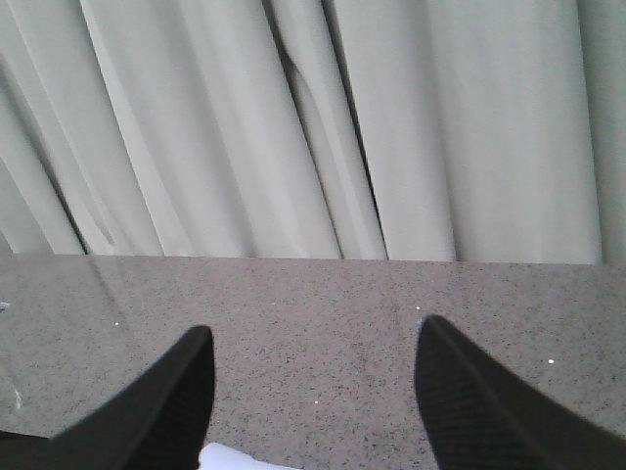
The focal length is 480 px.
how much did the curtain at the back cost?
i can't tell its price from a photo.
Check the photo: how much farther is the spot at x=22, y=179 than the spot at x=590, y=146? In meters, please. A rough figure will do.
Approximately 0.44 m.
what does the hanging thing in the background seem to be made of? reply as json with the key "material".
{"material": "fabric"}
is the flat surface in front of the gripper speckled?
yes, with small light specks
Depth reading at the spot at x=265, y=291? In meters, please. A rough figure will do.
Approximately 0.69 m.
Which lies at the greater depth: the pale curtain at pixel x=313, y=117 or the spot at x=346, y=348?
The pale curtain at pixel x=313, y=117.
